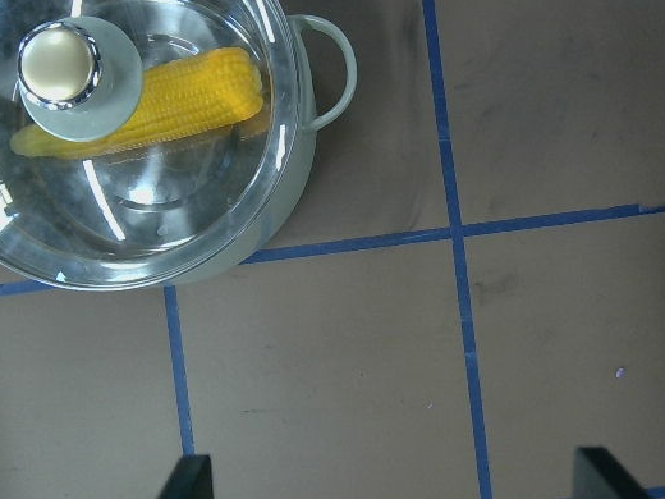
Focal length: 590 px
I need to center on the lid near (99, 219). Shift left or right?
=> Left.
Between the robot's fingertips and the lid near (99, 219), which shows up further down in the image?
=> The robot's fingertips.
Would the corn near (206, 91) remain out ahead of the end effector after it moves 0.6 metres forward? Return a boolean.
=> False
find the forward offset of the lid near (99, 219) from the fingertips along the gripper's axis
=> ~26.1 centimetres.
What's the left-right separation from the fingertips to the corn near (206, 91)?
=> 10.5 centimetres to the left.
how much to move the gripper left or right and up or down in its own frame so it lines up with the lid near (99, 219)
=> 18.5 centimetres to the left and 5.2 centimetres up.
